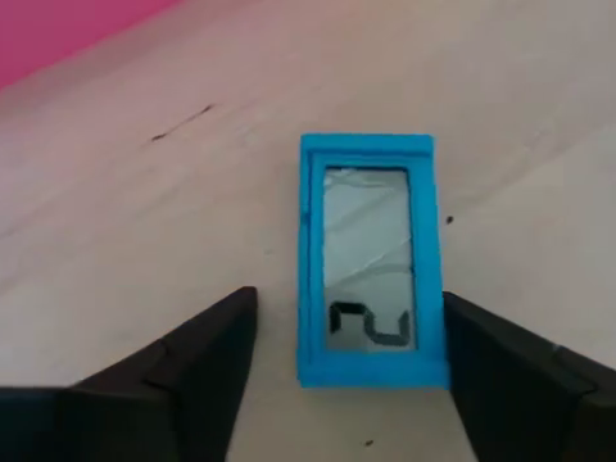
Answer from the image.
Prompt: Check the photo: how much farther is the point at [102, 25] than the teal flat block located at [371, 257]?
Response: 0.9 in

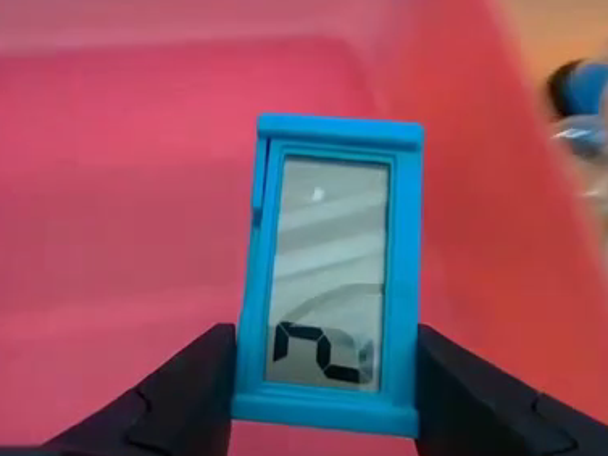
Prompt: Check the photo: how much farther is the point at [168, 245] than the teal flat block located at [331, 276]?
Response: 3.2 in

